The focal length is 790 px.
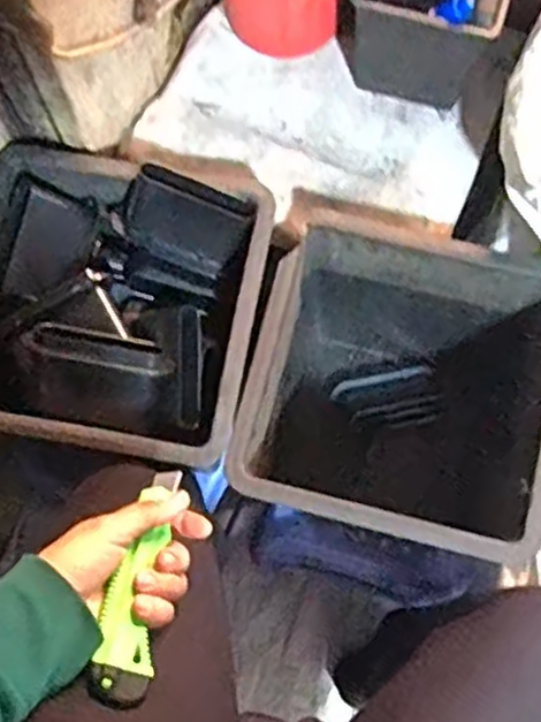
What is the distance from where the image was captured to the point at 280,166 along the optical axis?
0.782 metres

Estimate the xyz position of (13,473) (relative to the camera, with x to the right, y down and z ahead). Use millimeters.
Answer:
(-295, 130, 891)

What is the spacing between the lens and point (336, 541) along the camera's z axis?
105.4cm

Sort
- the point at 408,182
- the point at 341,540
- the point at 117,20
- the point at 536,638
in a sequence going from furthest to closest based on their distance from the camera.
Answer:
the point at 341,540
the point at 408,182
the point at 117,20
the point at 536,638

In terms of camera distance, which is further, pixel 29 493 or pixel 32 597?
pixel 29 493

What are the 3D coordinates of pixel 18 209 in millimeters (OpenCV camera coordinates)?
(-223, -133, 708)

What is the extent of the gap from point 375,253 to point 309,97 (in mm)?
196

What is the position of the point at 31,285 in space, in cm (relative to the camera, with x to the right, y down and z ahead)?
(-21.8, -6.8, 72.2)

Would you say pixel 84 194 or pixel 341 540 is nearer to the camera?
pixel 84 194

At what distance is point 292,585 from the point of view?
1.062 meters

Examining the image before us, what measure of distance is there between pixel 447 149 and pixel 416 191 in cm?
5.5

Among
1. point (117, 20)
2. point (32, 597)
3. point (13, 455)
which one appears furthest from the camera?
point (13, 455)

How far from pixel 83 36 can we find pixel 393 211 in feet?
1.026

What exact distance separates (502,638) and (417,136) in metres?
0.476

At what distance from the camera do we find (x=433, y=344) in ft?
2.854

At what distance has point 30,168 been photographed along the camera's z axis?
0.738m

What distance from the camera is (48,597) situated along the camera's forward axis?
0.493 metres

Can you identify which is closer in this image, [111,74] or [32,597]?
[32,597]

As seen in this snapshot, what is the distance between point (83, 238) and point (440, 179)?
34.4 cm

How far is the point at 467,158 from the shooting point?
2.568ft

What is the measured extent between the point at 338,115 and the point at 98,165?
0.799 ft

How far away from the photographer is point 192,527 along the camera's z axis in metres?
0.560

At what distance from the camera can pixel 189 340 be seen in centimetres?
69.5
